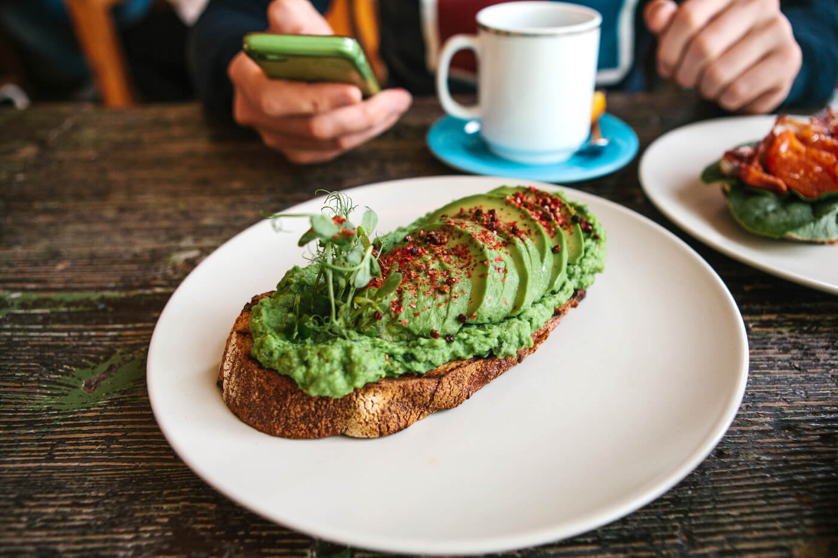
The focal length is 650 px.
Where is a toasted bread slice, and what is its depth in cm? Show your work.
Position in the image: (358, 405)
Edge pixels: (225, 401), (582, 298)
Size in pixels = sqrt((582 - 225)**2 + (401 - 298)**2) = 372 px
Actual size ~ 16.3 cm
Depth = focal length * actual size / size in pixels = 650 * 16.3 / 372 = 28.5 cm
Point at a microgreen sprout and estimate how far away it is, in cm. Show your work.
Position in the image: (343, 261)
Edge pixels: (327, 192), (357, 317)
Size in pixels = sqrt((357 - 327)**2 + (317 - 192)**2) = 129 px
Actual size ~ 5.8 cm
Depth = focal length * actual size / size in pixels = 650 * 5.8 / 129 = 29.2 cm
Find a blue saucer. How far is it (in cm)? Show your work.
Position in the image: (563, 171)
Edge pixels: (431, 150), (634, 156)
Size in pixels = sqrt((634 - 431)**2 + (156 - 150)**2) = 203 px
Actual size ~ 15.9 cm
Depth = focal length * actual size / size in pixels = 650 * 15.9 / 203 = 50.9 cm
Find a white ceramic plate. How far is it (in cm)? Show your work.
Position in the image: (495, 440)
Edge pixels: (160, 419), (743, 381)
Size in pixels = sqrt((743 - 160)**2 + (419 - 381)**2) = 584 px
Actual size ~ 25.6 cm
Depth = focal length * actual size / size in pixels = 650 * 25.6 / 584 = 28.5 cm
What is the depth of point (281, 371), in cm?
28.2
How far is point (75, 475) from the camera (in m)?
0.282
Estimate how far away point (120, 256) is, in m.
0.438
